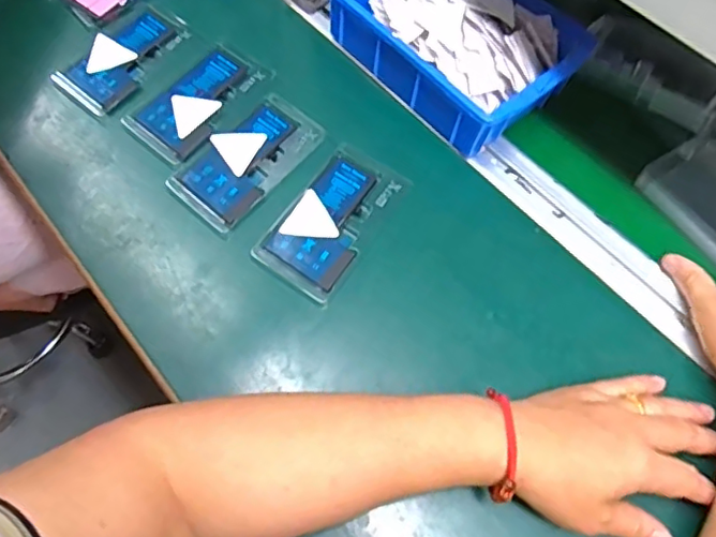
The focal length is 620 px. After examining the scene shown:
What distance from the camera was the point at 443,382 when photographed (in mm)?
457

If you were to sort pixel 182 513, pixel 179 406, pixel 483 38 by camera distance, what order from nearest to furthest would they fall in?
pixel 182 513, pixel 179 406, pixel 483 38

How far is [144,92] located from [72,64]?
72 mm

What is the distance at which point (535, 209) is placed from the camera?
518 millimetres

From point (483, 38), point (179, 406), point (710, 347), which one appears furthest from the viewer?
point (483, 38)

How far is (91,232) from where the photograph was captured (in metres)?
0.490

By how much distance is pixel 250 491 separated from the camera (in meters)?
0.360

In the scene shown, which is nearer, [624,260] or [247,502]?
[247,502]

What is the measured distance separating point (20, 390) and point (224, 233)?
32.62 inches

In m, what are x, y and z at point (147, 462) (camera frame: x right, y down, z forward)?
(-0.117, 0.106, 0.345)

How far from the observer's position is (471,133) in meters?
0.498

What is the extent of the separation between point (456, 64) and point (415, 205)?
0.116m

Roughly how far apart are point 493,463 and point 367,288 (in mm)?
150

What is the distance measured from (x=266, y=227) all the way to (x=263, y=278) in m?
0.041

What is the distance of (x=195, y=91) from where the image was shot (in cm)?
52.2

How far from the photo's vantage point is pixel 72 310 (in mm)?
1045

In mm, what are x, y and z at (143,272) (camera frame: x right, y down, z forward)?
(-166, 2, 465)

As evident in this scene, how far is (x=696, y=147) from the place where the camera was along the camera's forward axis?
50.9cm

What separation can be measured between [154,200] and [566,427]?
1.105 feet

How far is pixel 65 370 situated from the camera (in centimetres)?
112.1

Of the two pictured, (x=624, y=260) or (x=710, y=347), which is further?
(x=624, y=260)

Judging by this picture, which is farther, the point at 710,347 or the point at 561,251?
the point at 561,251

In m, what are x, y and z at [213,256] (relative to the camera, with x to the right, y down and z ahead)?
(-0.114, -0.010, 0.476)
